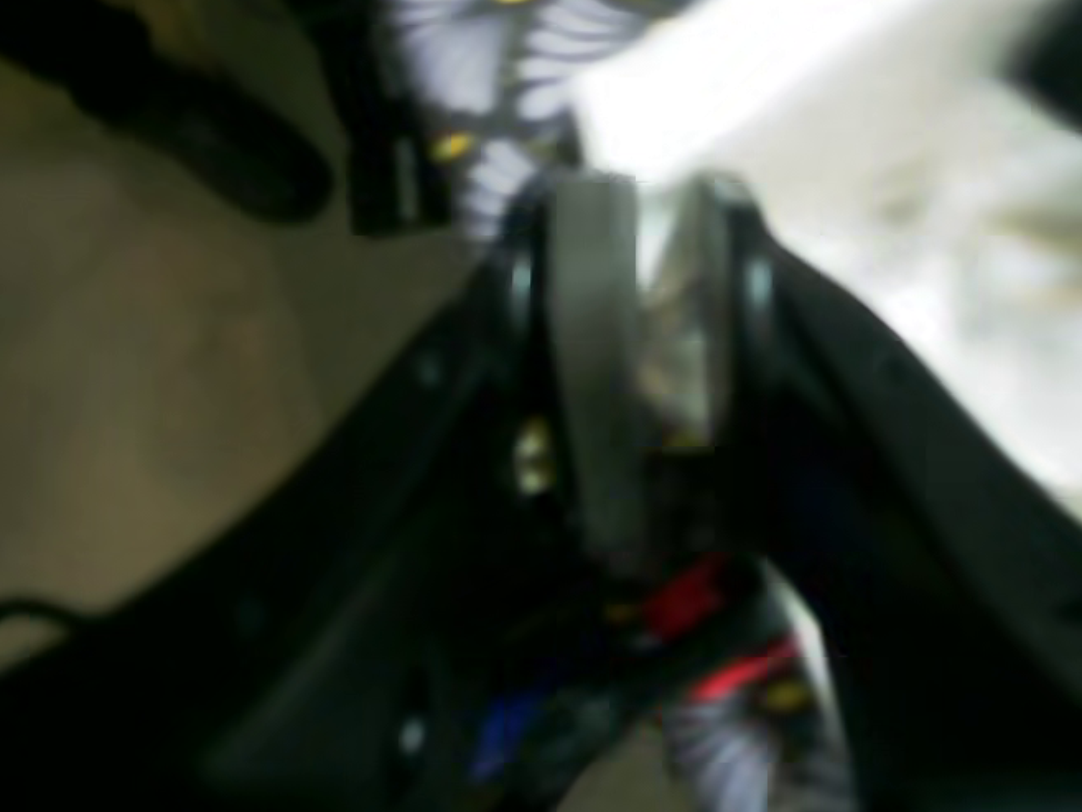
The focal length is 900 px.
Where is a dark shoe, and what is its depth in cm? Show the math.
Position in the image: (196, 117)
Edge pixels: (195, 175), (245, 96)
Apparent span = √((245 − 195)² + (175 − 96)²) = 93 px
Physical span ≈ 10.2 cm
Depth = focal length × physical span / apparent span = 900 × 10.2 / 93 = 98.7 cm
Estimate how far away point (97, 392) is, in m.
1.046
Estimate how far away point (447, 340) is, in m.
0.088
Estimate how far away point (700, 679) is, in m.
0.124
